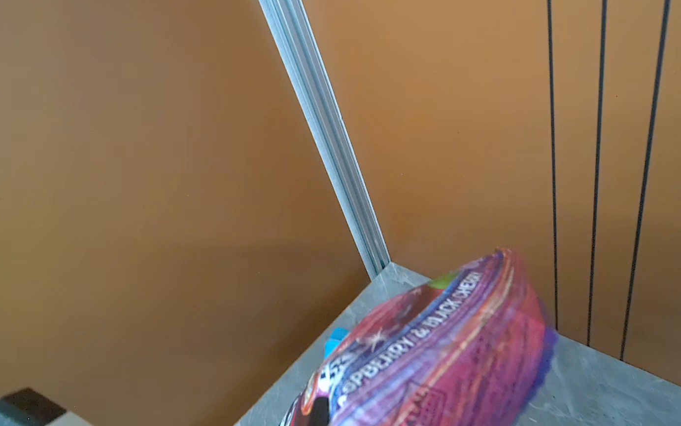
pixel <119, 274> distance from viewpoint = 0.44 m
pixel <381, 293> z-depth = 0.67 m
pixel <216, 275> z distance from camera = 0.53 m
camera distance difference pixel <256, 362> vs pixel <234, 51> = 0.12 m
